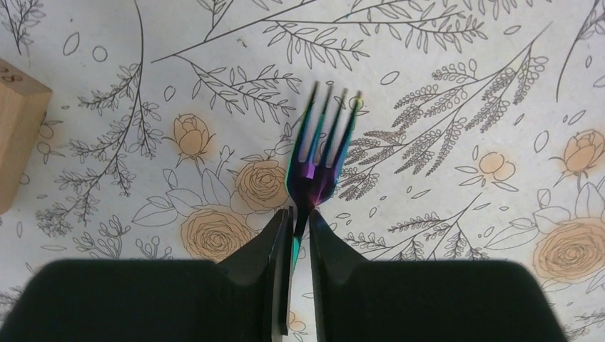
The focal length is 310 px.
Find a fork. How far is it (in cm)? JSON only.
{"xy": [312, 178], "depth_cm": 13.9}
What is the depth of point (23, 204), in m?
0.15
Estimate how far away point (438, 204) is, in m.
0.15
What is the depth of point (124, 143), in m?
0.14
